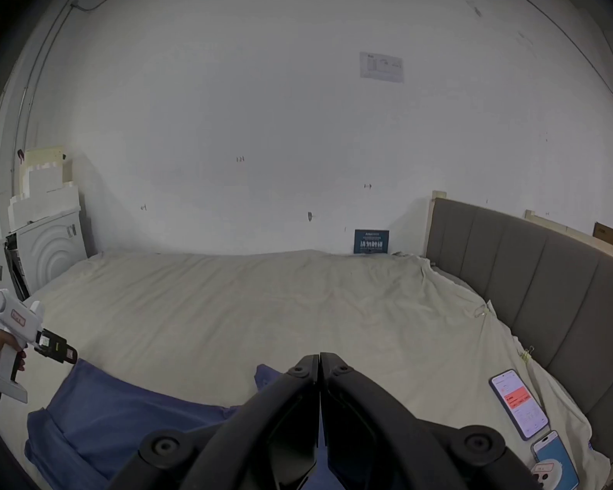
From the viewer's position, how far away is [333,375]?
77 mm

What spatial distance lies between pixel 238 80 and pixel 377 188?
2.873 feet

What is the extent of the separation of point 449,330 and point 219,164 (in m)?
1.125

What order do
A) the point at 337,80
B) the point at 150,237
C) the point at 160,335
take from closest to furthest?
the point at 160,335
the point at 337,80
the point at 150,237

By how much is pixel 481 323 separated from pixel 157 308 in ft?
2.987

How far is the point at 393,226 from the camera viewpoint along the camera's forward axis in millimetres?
1032

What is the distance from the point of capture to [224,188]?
3.343 ft

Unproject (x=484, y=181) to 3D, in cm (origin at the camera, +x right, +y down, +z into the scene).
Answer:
(98.1, -37.6, 92.3)

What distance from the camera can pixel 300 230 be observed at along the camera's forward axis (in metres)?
1.061

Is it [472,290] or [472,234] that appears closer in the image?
[472,290]

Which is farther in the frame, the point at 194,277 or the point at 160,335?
the point at 194,277

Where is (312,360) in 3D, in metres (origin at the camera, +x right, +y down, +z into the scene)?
(0.002, 0.056, 0.096)

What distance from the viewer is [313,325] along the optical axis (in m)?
0.511

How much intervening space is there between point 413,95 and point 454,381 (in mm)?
1162

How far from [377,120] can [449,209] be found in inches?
20.56

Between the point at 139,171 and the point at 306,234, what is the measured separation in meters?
1.053

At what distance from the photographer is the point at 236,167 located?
0.988 meters

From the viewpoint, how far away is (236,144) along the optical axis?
3.142 ft

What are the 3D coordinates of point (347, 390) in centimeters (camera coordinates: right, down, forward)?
(1.4, 5.3, 6.7)

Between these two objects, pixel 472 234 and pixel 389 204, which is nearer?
pixel 472 234

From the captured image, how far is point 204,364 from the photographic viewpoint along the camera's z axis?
14.85 inches

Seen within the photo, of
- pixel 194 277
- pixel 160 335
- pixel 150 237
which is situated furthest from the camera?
pixel 150 237

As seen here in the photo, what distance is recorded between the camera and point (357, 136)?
3.030ft
